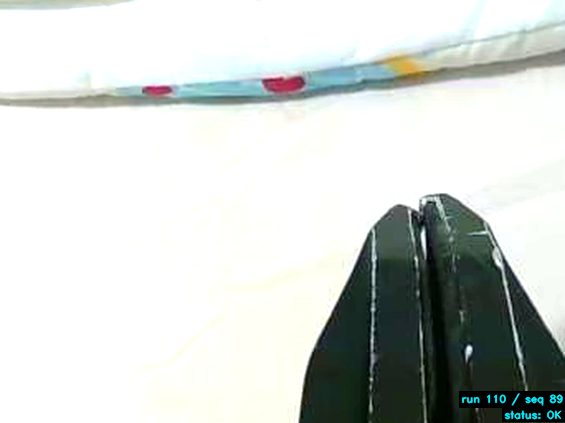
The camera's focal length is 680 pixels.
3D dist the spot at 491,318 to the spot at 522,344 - 4 mm
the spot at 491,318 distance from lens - 73 mm
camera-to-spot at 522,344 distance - 70 mm
